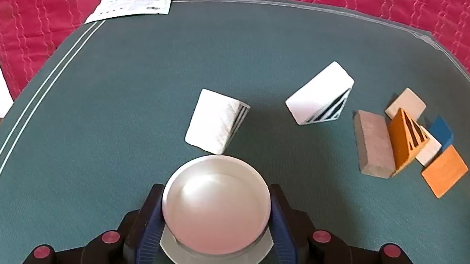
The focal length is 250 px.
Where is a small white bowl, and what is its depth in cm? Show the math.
Position in the image: (215, 204)
Edge pixels: (162, 205), (270, 205)
Span in the image = 270 - 162 = 108 px
Physical span ≈ 4.5 cm
Depth = focal length × physical span / span in the image = 250 × 4.5 / 108 = 10.4 cm
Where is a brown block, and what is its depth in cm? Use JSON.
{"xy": [371, 130], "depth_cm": 17.5}
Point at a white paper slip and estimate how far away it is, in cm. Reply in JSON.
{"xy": [155, 1], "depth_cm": 38.5}
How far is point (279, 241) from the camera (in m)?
0.085
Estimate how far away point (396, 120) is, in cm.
17.3
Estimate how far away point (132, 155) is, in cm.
17.2
